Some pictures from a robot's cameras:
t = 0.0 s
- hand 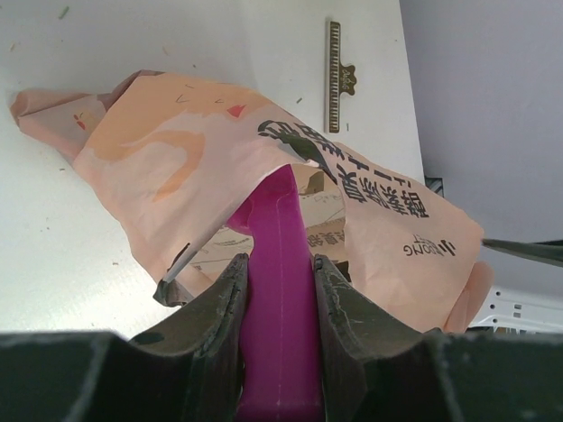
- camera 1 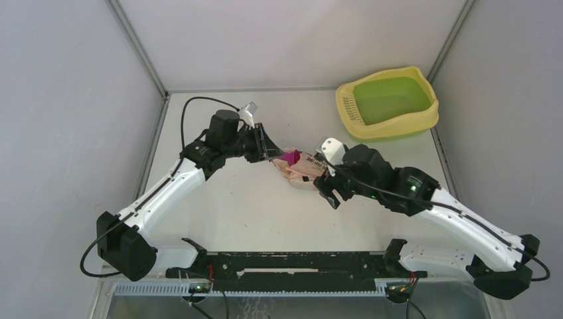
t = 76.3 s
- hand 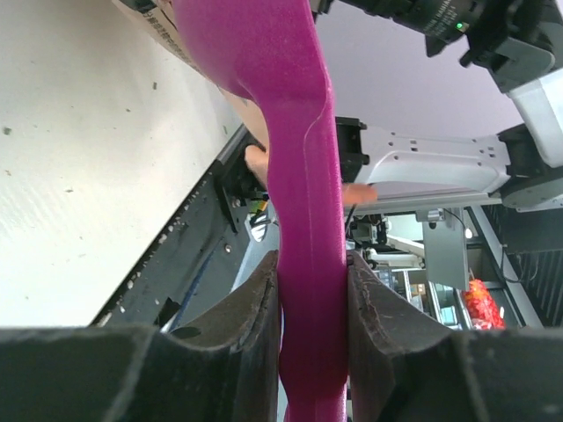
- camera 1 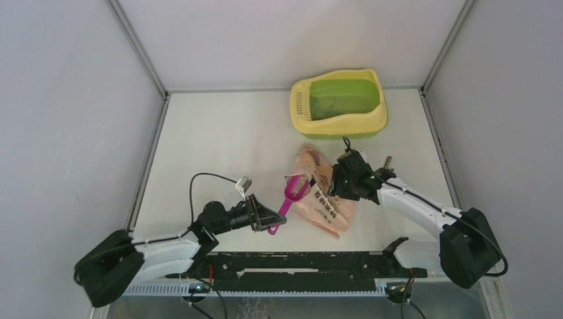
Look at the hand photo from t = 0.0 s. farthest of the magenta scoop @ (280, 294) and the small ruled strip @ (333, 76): The small ruled strip.
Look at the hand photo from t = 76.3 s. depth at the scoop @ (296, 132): 115 mm.
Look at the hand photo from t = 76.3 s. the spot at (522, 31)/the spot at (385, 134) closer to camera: The spot at (522, 31).
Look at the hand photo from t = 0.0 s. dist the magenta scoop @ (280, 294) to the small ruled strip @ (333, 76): 458 mm.
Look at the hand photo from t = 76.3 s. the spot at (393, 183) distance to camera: 799 mm.
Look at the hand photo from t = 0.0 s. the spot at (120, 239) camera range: 337 mm.
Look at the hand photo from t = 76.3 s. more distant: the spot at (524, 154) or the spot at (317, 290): The spot at (524, 154).
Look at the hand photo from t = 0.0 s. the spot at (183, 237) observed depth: 165 mm.
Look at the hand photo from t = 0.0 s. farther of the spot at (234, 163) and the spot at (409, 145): The spot at (409, 145).
